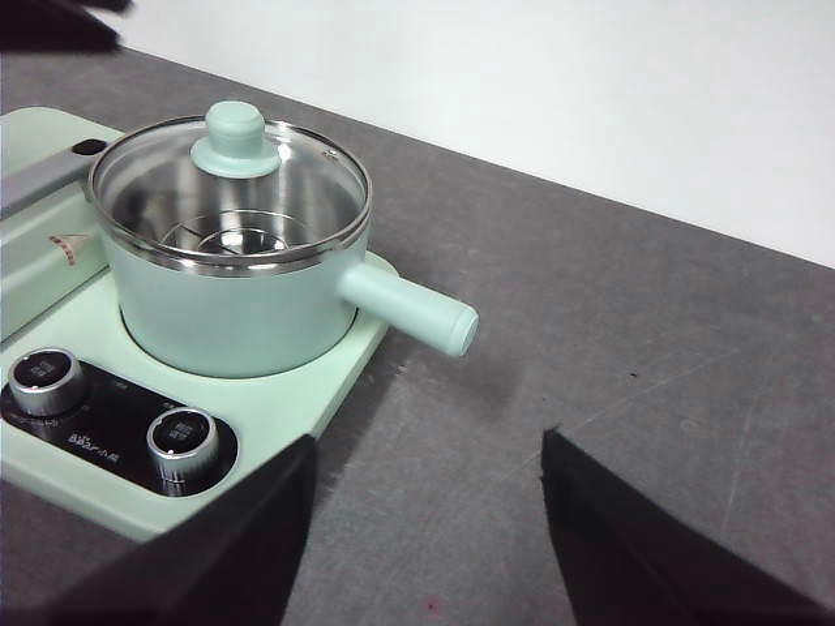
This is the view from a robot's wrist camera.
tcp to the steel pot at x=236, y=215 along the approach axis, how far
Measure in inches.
11.6

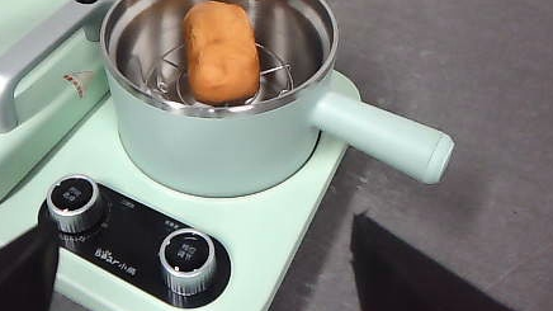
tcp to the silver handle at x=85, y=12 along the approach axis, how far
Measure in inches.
12.2

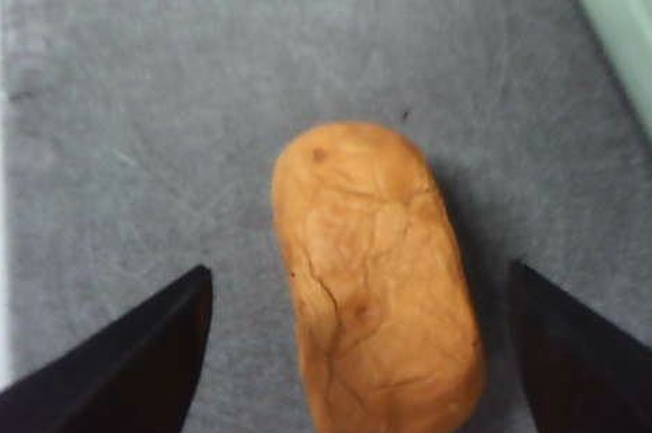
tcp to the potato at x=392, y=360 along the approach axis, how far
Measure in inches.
0.6

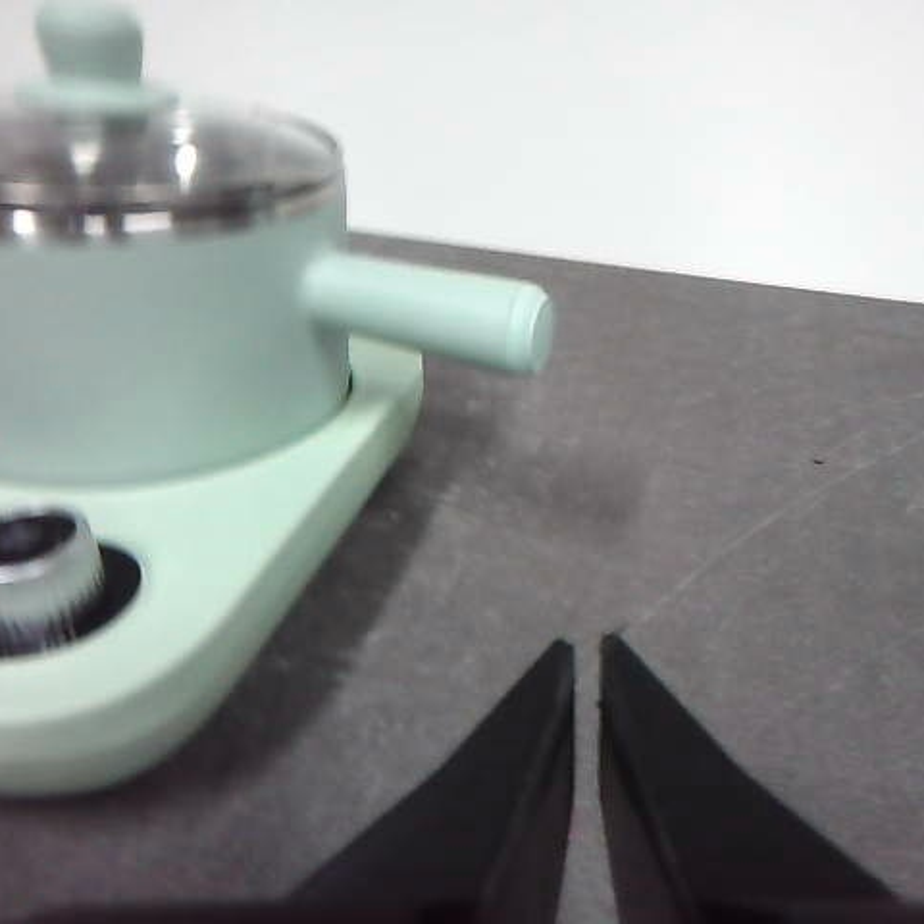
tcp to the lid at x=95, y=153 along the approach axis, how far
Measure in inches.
7.6

